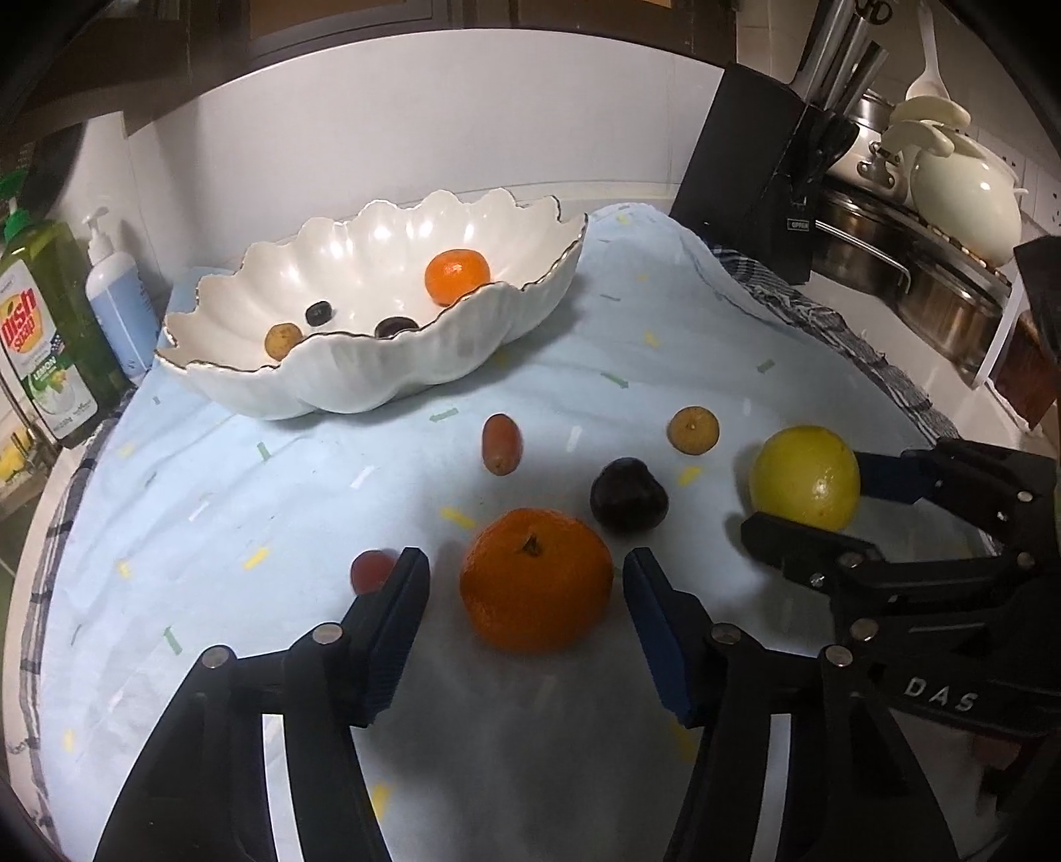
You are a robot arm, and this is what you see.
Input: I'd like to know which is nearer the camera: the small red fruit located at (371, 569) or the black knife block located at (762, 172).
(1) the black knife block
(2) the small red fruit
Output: 2
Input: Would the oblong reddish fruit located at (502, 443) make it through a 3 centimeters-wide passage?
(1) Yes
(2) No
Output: 1
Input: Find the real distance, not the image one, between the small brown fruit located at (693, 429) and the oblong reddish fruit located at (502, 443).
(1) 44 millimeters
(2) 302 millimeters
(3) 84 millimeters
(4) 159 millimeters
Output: 3
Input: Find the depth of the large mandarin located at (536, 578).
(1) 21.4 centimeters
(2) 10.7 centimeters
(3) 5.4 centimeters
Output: 2
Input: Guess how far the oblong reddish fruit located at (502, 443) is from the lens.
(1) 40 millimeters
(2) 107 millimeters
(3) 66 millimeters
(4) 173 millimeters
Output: 4
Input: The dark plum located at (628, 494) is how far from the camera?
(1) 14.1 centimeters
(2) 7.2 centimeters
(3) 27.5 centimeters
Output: 1
